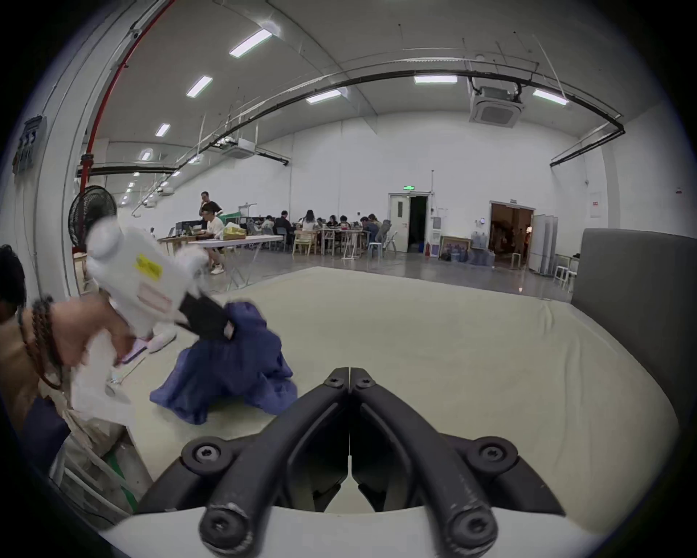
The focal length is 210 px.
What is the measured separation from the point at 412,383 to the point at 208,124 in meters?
9.313

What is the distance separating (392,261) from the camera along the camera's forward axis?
5.259 m

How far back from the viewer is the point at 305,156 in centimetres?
765.4

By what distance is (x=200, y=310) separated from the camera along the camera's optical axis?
23.1cm

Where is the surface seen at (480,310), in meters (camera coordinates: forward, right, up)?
(0.805, 0.595, -0.141)

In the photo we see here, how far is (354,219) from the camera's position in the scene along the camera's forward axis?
7421 millimetres

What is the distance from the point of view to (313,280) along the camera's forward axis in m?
1.243

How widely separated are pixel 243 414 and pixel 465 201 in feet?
23.949

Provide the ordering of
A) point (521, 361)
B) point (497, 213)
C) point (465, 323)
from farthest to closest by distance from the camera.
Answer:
point (497, 213) > point (465, 323) > point (521, 361)

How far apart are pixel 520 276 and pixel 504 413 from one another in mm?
5757

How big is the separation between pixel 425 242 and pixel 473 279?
10.390ft

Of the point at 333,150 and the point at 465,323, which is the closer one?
the point at 465,323

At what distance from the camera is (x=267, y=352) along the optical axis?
328mm

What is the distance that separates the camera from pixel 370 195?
22.986ft

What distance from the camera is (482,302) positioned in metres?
0.910

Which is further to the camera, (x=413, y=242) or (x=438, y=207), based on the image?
(x=413, y=242)

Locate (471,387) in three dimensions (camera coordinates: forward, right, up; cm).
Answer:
(36.9, 27.6, -24.4)

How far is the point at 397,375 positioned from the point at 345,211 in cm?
758.9

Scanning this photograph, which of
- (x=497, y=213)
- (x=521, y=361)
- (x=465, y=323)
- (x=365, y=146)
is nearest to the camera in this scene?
(x=521, y=361)

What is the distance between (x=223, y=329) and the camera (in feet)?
0.841

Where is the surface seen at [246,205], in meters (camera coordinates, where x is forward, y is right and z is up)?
(9.309, -5.224, 3.785)

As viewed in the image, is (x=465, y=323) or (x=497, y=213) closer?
(x=465, y=323)

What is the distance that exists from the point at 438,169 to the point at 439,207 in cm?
133.8
